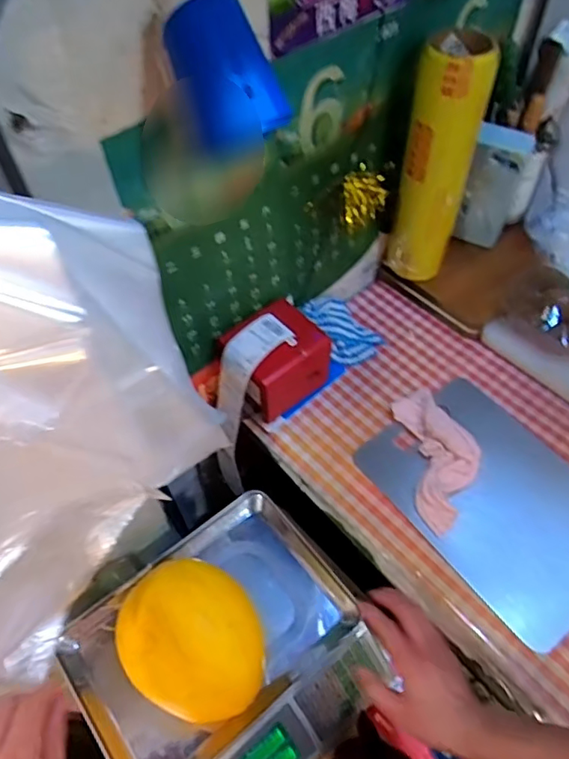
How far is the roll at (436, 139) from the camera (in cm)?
85.3
